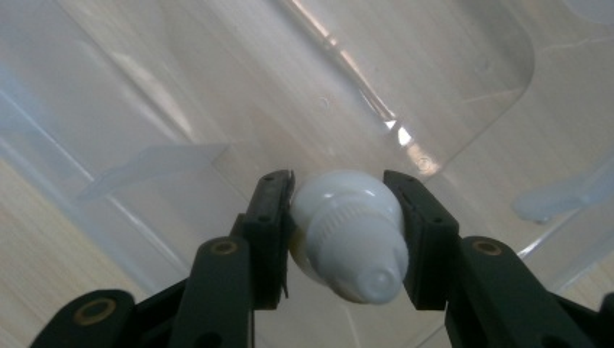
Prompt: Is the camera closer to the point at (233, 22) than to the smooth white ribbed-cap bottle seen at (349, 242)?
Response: No

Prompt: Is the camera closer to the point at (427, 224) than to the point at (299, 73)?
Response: Yes

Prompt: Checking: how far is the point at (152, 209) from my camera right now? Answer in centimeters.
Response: About 18.4 cm

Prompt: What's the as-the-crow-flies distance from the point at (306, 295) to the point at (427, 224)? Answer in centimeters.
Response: About 13.7 cm

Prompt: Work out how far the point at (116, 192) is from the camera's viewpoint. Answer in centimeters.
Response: About 18.2 cm

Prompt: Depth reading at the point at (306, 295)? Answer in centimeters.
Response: About 19.3 cm

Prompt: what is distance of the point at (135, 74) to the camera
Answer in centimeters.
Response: About 17.3 cm

